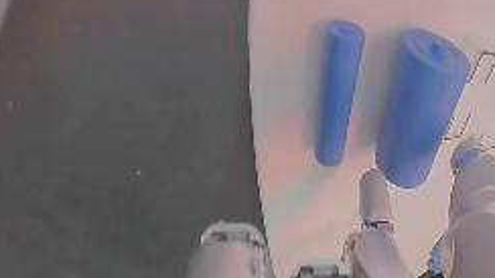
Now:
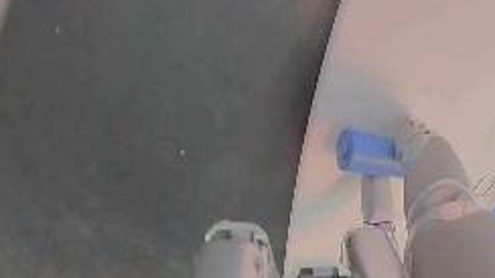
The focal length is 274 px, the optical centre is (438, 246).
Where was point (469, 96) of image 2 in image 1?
[420, 28]
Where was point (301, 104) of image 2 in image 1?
[242, 86]
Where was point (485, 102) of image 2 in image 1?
[440, 31]
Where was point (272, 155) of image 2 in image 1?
[227, 147]
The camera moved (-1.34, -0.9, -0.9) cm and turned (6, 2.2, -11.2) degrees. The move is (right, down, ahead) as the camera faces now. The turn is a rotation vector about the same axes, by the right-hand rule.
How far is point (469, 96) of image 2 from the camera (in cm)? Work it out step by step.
Match in image 1: (420, 28)
Lens distortion: too large to triangulate
Estimated depth: about 12.7 cm
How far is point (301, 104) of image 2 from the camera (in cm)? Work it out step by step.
Match in image 1: (242, 86)
Lens distortion: too large to triangulate
Estimated depth: about 9.0 cm
